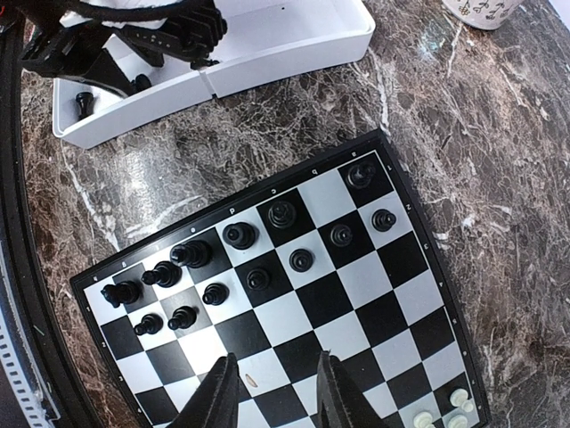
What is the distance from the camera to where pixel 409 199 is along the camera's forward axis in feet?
0.679

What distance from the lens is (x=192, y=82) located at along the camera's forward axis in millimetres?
206

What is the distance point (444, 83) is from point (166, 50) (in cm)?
23.2

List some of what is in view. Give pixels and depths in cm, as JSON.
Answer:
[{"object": "board", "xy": [294, 294], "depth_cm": 20.4}]

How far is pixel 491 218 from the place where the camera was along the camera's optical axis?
0.716 ft

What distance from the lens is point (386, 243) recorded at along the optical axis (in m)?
0.205

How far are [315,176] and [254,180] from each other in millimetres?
48

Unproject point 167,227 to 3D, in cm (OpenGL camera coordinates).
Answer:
(-7.9, -1.0, -21.3)

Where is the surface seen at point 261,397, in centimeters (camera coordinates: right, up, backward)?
(-1.1, -13.5, -19.8)

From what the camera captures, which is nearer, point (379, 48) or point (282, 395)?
point (282, 395)

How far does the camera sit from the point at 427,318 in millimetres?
199

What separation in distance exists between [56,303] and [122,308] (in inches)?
3.59

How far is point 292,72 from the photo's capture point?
0.755 feet

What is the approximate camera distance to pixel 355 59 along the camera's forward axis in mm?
230

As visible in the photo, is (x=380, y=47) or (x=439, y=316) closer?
(x=439, y=316)

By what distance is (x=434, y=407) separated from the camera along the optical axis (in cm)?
19.1

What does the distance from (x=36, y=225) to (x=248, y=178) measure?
21.8cm

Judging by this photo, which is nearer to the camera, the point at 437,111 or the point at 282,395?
the point at 282,395
